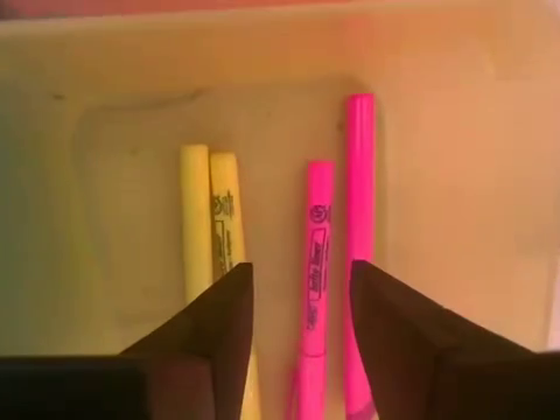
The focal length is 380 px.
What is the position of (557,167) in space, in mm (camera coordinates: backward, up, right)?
(-165, 18, 119)

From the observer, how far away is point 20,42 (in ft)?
0.36

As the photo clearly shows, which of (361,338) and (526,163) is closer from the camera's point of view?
(361,338)

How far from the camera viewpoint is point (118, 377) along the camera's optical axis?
0.03 m

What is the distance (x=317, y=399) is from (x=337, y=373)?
16 mm

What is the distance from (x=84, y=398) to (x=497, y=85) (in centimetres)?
16.8

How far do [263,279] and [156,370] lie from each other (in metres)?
0.11

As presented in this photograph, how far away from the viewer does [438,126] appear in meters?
0.15

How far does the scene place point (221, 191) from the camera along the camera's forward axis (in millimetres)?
133

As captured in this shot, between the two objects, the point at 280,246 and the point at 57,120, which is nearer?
the point at 57,120

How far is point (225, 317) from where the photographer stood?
0.07 meters

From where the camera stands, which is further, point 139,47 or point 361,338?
point 139,47

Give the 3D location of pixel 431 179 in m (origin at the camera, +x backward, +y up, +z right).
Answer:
(-0.154, 0.012, 0.060)

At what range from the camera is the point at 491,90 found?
150 mm

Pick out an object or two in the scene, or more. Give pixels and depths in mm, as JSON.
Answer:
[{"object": "yellow tray", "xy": [14, 175], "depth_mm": 119}]

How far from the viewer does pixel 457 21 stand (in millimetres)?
140

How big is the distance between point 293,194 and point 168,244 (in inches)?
1.94

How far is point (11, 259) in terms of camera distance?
12.5 cm
